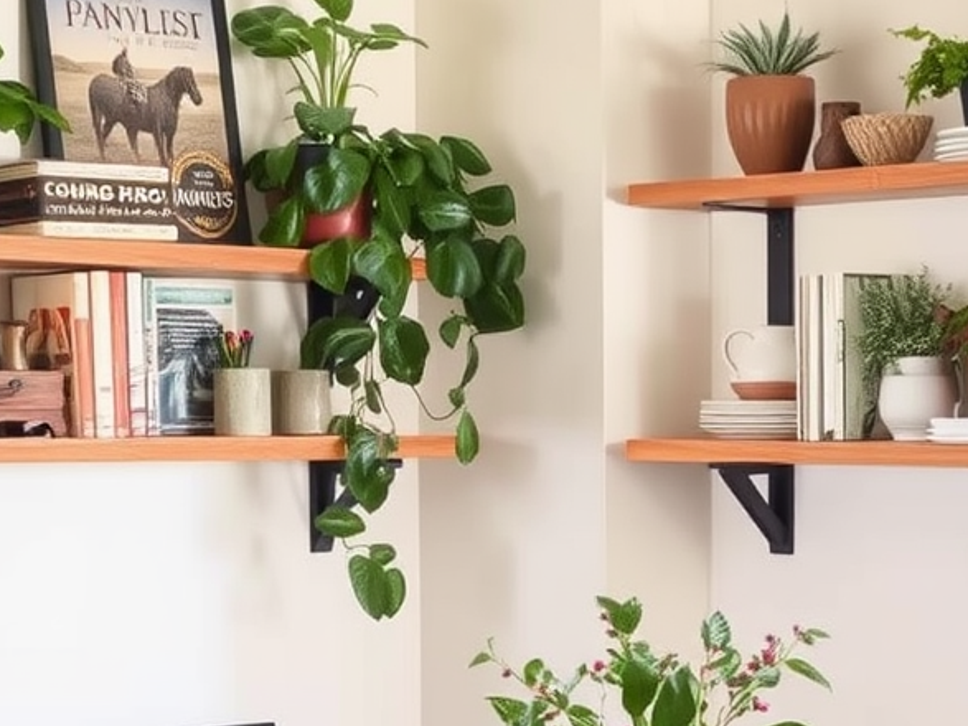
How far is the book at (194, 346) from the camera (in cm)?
403.1
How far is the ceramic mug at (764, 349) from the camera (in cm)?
409.4
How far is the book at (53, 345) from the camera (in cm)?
384.0
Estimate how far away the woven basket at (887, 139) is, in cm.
388.7
